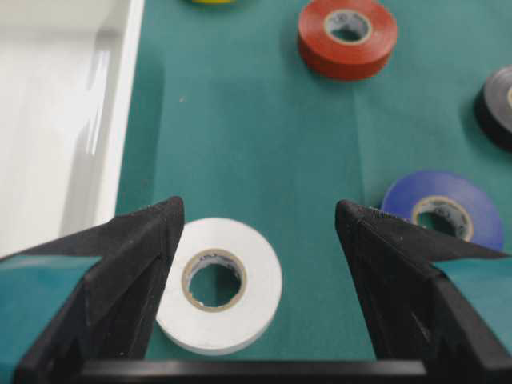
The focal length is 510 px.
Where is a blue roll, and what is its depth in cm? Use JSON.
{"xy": [443, 194], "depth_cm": 31.5}
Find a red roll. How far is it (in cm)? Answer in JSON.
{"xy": [347, 36], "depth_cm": 39.5}
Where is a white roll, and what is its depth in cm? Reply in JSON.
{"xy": [212, 331], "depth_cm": 26.7}
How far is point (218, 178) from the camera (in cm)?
33.7
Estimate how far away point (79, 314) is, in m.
0.094
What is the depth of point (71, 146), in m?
0.343
